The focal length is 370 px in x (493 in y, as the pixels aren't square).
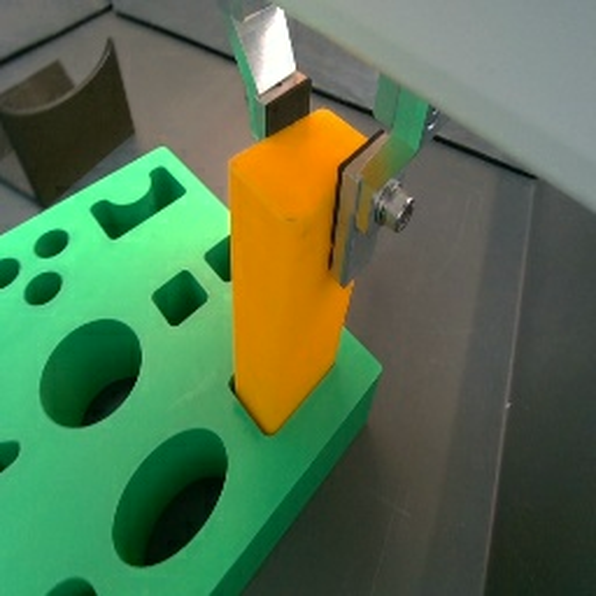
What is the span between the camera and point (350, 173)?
11.2 cm

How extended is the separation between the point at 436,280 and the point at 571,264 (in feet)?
0.300

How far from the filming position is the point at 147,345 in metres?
0.206

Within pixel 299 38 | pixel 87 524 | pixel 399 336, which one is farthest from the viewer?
pixel 299 38

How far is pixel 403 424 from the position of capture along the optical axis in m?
0.241

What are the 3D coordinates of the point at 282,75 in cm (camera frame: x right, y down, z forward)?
(-0.3, -6.0, 13.0)

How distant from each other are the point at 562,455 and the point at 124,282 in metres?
0.259

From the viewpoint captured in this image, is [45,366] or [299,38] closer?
[45,366]

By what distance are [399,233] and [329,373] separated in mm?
169

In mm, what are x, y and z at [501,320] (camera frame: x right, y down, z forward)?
(167, 12, 286)

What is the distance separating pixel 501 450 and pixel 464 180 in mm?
222

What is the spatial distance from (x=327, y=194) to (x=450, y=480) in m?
0.175

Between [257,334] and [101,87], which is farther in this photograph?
[101,87]

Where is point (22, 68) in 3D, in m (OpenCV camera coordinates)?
(-0.348, -0.226, 0.468)

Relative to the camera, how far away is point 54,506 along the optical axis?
0.530 feet

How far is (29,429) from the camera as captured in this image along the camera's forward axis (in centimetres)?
17.8

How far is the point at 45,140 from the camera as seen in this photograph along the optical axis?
1.044 ft

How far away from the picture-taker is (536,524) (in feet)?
0.604

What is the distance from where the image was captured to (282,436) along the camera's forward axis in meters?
0.183

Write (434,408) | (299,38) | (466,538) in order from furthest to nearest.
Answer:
(299,38), (434,408), (466,538)

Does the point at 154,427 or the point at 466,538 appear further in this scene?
the point at 466,538

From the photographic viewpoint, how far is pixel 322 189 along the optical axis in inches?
4.60

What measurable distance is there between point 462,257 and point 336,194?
0.791 ft
